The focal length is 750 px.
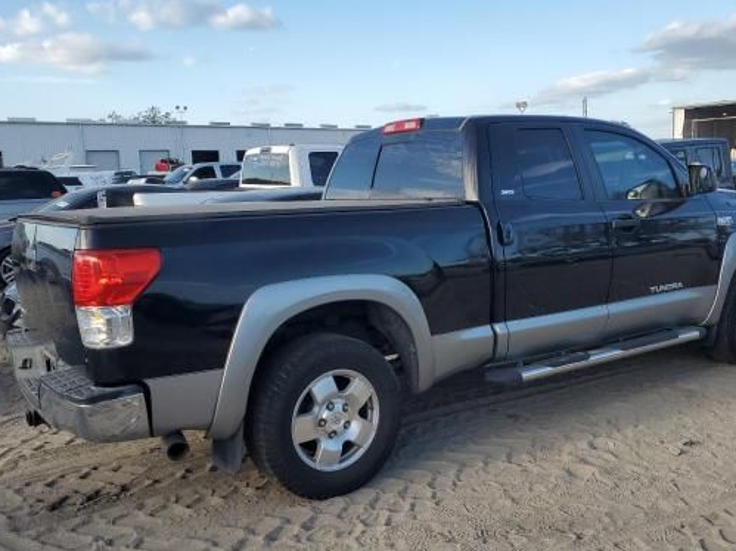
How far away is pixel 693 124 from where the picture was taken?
5364cm

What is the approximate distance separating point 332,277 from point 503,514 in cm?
143

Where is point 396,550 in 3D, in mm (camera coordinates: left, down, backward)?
(-126, 1233, -3319)

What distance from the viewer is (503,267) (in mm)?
4315

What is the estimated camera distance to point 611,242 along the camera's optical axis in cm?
487

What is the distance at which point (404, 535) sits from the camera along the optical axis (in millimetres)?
3446

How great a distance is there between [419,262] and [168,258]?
1358 millimetres

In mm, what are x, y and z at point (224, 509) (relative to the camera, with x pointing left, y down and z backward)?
(718, 1174, -3739)

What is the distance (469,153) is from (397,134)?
831 millimetres

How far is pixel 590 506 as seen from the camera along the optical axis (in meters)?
3.65

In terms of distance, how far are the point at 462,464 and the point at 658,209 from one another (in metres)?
2.35

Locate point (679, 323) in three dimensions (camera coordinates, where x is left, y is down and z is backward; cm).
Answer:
(-228, 35, -542)

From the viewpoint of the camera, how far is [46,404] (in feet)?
11.3

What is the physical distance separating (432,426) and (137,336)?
223cm

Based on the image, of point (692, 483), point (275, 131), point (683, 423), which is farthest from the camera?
point (275, 131)

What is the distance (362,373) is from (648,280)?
7.94 ft

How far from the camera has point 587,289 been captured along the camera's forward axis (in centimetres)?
475

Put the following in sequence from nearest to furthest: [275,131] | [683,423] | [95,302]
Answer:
[95,302]
[683,423]
[275,131]

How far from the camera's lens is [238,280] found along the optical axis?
3410 millimetres

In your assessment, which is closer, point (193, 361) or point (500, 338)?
point (193, 361)

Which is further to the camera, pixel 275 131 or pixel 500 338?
pixel 275 131

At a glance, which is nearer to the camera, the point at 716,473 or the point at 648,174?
the point at 716,473

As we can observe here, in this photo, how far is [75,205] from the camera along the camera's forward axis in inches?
424
